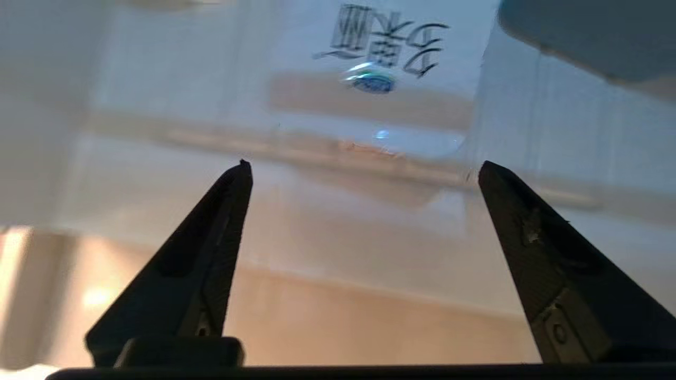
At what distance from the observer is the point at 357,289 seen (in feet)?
0.644

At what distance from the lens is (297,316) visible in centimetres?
20.0

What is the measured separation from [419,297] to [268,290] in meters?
0.087

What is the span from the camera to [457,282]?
0.192 metres

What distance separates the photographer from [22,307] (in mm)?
213

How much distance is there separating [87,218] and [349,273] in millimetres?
171

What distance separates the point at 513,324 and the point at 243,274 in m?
0.155

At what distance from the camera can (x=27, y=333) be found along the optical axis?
0.713 feet

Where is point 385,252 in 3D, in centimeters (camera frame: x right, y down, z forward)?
(2.6, 3.5, 19.8)

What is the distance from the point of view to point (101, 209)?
8.52 inches

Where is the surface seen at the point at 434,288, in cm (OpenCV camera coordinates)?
(5.3, 5.4, 19.2)

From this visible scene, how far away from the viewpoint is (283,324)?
0.201m

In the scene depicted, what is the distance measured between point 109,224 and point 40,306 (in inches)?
2.79

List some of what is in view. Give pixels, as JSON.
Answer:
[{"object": "cup", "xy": [369, 100]}]

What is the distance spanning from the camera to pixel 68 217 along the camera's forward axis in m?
0.221
